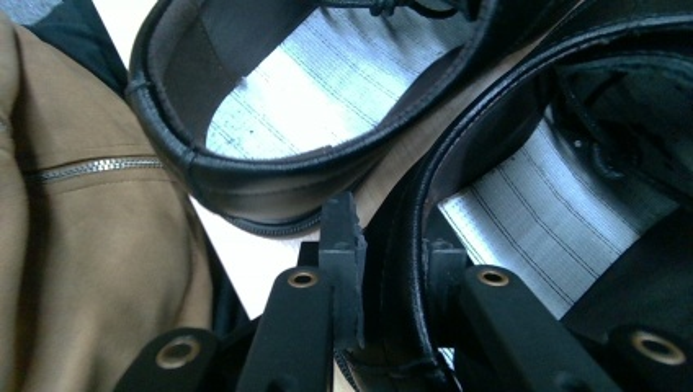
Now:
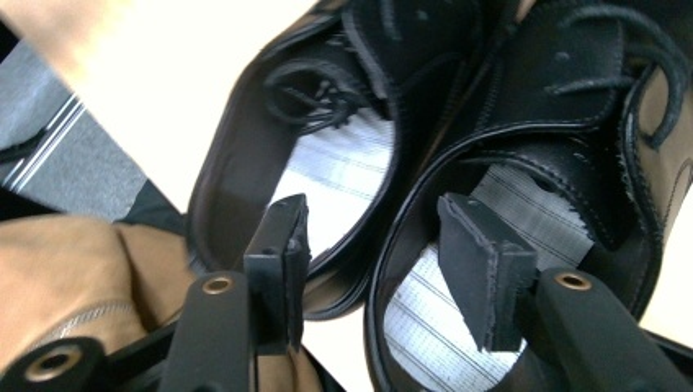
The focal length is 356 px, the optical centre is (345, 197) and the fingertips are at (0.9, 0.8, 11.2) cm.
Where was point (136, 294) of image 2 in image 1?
[18, 116]
